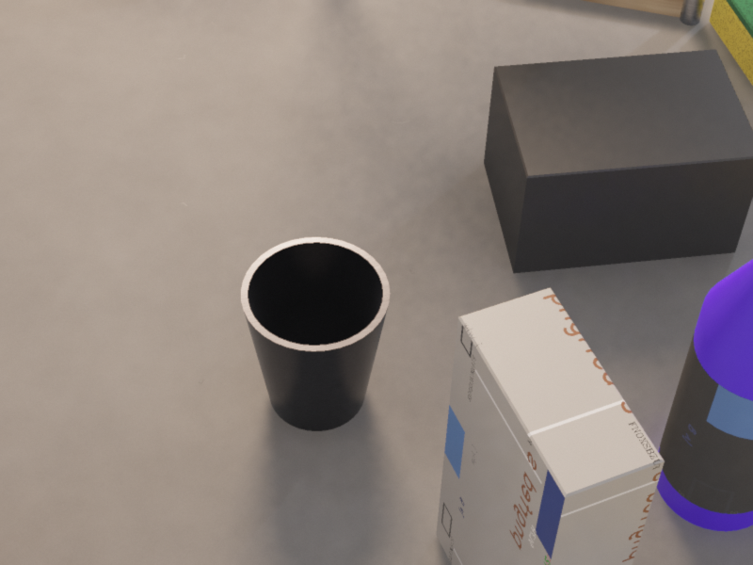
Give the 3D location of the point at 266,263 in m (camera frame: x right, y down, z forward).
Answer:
(-0.050, -0.009, 0.653)

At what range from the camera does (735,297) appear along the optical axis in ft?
1.85

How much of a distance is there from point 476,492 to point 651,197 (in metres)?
0.22

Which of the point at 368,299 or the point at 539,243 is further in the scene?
the point at 539,243

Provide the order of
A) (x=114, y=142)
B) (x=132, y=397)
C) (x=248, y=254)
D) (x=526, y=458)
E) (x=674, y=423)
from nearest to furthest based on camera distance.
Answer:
(x=526, y=458), (x=674, y=423), (x=132, y=397), (x=248, y=254), (x=114, y=142)

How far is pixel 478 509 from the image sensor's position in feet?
1.88

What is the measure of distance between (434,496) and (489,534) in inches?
3.65

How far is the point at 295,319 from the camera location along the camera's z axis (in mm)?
687

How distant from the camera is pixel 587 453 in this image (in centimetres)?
48.7

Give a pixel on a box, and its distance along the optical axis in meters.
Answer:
[617, 160], 0.702 meters

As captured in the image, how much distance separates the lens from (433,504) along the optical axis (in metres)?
0.66

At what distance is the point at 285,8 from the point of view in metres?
0.89

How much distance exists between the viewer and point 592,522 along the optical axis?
498 millimetres

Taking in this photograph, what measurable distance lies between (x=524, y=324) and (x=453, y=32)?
391mm

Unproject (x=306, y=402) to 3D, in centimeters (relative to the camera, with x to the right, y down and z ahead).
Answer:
(-3.2, 5.5, 65.7)

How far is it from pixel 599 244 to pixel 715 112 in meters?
0.09

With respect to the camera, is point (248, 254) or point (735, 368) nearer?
point (735, 368)

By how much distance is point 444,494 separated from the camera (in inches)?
24.09
